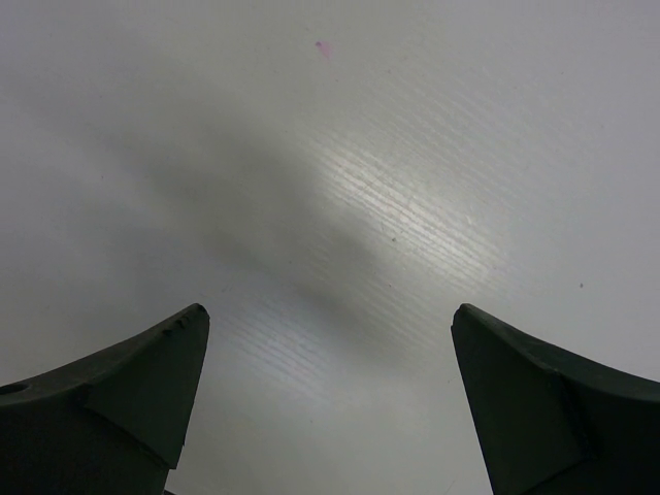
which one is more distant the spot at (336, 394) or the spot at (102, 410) The spot at (336, 394).
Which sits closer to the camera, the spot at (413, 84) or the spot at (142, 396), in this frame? The spot at (142, 396).
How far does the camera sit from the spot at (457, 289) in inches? 9.1 inches.
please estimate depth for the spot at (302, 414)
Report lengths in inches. 9.4 inches.
